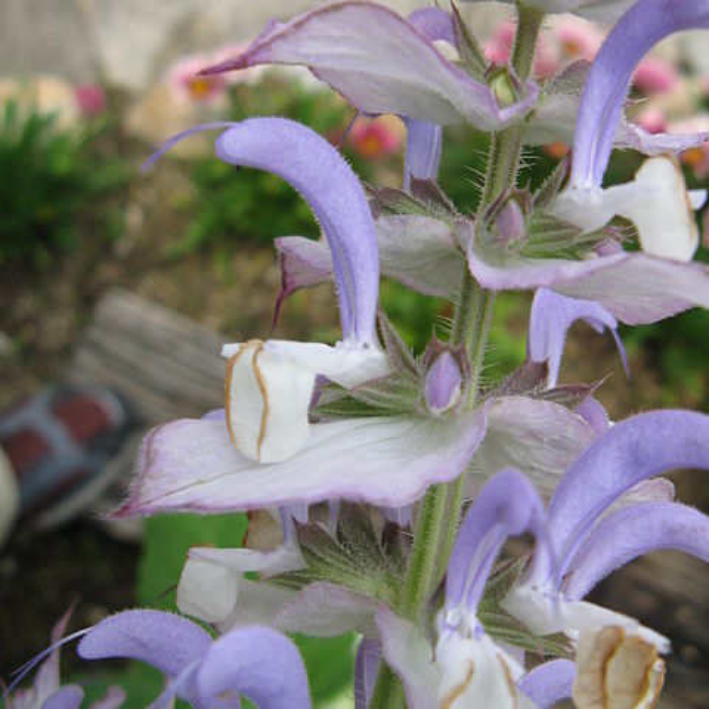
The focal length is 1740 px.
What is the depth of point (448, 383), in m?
0.14
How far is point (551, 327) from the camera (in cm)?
15.8
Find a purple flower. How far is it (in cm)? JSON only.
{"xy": [356, 281], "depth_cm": 14.2}
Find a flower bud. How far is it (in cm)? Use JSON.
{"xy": [442, 384], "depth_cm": 14.1}
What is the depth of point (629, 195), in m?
0.13
